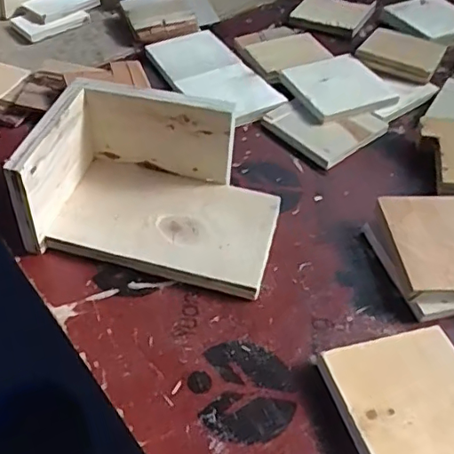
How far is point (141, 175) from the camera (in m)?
0.397
